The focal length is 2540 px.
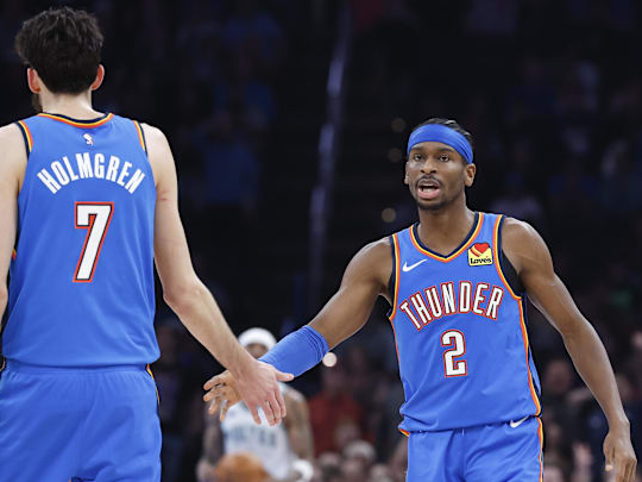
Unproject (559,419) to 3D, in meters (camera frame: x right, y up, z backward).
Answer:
(2.00, -1.49, -21.32)

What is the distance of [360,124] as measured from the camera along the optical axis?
29.5 meters

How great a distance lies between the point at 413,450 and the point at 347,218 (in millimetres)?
17404

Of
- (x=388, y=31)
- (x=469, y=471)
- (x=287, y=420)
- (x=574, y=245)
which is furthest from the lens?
(x=388, y=31)

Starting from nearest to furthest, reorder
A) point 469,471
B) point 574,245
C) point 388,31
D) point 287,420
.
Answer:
point 469,471 < point 287,420 < point 574,245 < point 388,31

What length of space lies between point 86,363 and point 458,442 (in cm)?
279

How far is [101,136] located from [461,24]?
2265 centimetres

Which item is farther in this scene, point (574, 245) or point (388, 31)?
point (388, 31)

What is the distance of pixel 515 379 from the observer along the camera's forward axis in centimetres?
1056

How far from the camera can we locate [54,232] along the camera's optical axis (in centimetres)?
804

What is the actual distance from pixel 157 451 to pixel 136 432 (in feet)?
0.81

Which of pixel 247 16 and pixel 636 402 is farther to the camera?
pixel 247 16

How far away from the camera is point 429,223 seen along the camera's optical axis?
36.5 ft

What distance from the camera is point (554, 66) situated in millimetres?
29100

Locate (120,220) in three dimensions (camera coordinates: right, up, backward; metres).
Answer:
(-0.65, 0.07, -8.19)

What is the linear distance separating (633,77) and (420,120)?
97.4 inches

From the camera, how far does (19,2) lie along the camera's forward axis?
28.6 metres

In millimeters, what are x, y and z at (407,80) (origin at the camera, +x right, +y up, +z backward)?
(1008, 1878, -29752)

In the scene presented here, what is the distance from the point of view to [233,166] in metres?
27.2

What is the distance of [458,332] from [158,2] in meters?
20.2

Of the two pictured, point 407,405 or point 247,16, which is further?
point 247,16

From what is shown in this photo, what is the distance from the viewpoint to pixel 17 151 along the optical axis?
8029 mm

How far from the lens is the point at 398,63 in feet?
99.4
